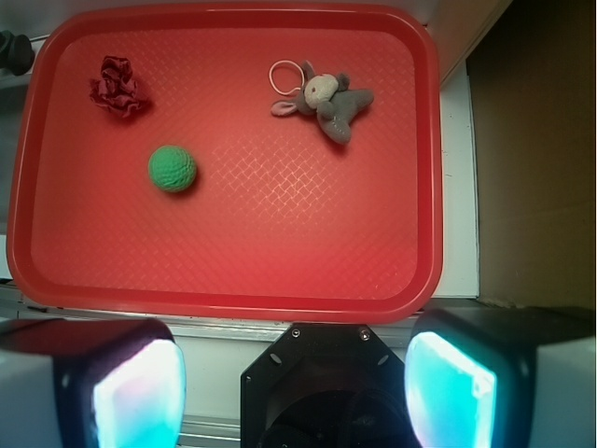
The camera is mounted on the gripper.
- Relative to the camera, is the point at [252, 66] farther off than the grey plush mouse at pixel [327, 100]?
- Yes
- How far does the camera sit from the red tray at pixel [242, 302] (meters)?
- Depth: 0.276 m.
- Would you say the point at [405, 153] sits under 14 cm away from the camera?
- No
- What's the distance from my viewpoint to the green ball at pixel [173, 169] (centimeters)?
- Close to 25.8 cm.
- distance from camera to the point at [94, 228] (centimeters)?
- About 29.2 cm from the camera.
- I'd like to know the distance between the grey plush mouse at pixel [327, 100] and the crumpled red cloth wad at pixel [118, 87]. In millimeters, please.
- 190 mm
